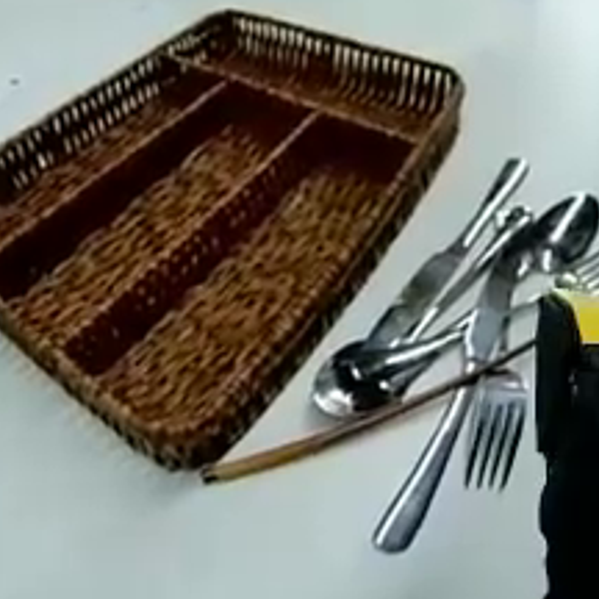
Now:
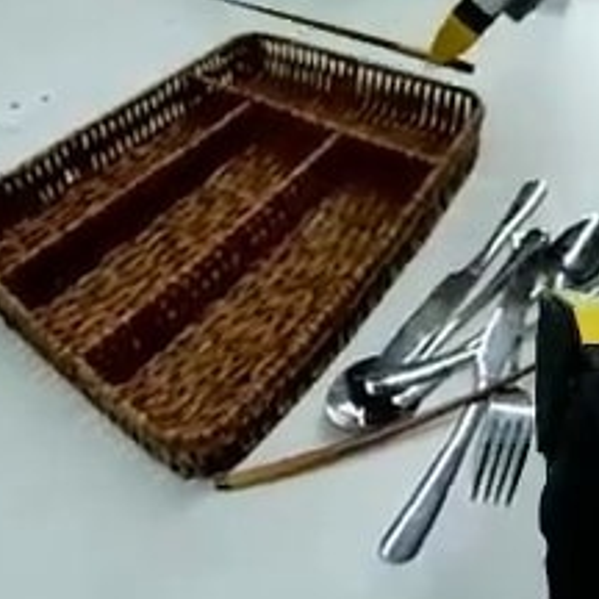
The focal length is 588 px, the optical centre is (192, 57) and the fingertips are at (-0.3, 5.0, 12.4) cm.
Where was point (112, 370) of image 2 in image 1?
[91, 360]
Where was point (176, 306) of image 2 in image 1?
[155, 293]
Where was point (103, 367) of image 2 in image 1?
[83, 358]
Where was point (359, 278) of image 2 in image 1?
[342, 261]
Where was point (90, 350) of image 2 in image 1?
[69, 341]
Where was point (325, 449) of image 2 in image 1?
[313, 438]
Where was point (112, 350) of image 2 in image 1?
[91, 340]
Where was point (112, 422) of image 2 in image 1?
[93, 415]
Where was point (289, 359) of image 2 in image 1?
[274, 345]
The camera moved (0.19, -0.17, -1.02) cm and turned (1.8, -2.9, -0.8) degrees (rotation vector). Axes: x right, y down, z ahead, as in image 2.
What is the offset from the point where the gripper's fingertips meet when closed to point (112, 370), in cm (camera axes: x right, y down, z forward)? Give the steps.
Same point in image 1: (91, 360)
Lens distortion: too large to triangulate
Depth ≈ 29.3 cm
Right of the camera ≈ -4.5 cm
Down from the camera ≈ 17.5 cm
From the fingertips = (right, down, depth) - fingertips = (-4.5, 17.5, 29.3) - (-0.3, 5.0, 12.4) = (-4.2, 12.5, 16.9) cm
Between the fingers? no
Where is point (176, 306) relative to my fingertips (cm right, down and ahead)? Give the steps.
Same point in image 1: (155, 293)
Lens distortion: too large to triangulate
Depth ≈ 32.2 cm
Right of the camera ≈ -1.0 cm
Down from the camera ≈ 14.6 cm
From the fingertips = (right, down, depth) - fingertips = (-1.0, 14.6, 32.2) - (-0.3, 5.0, 12.4) = (-0.7, 9.6, 19.8) cm
Between the fingers? no
